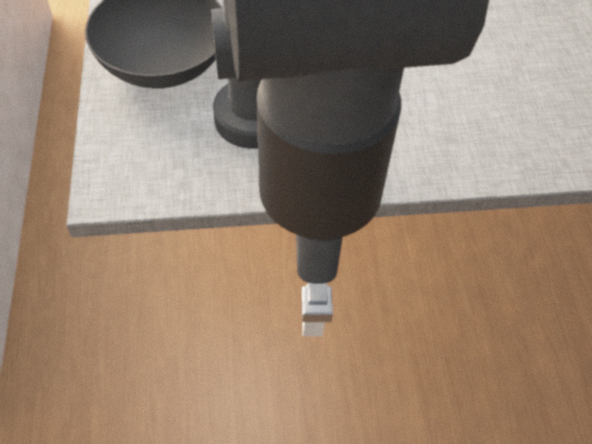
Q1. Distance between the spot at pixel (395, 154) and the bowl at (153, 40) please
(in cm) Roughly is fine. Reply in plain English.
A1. 41 cm or so.

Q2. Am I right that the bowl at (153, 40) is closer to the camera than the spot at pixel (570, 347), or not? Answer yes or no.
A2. yes

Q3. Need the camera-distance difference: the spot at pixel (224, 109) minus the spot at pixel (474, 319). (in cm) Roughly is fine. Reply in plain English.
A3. About -68 cm.

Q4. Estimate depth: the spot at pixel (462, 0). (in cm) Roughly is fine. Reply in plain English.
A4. Roughly 24 cm.

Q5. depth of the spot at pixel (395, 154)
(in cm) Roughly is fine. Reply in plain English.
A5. Estimated at 94 cm.

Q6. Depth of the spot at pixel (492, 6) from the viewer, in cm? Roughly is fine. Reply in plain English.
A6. Close to 112 cm.

